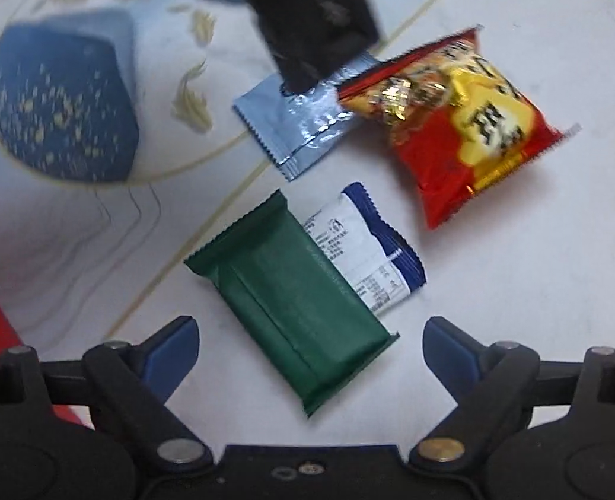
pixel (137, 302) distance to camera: 21.5 cm
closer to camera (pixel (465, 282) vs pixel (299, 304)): pixel (299, 304)
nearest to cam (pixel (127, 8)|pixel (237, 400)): pixel (237, 400)
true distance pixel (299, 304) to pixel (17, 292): 16.0 cm
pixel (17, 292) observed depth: 20.8 cm
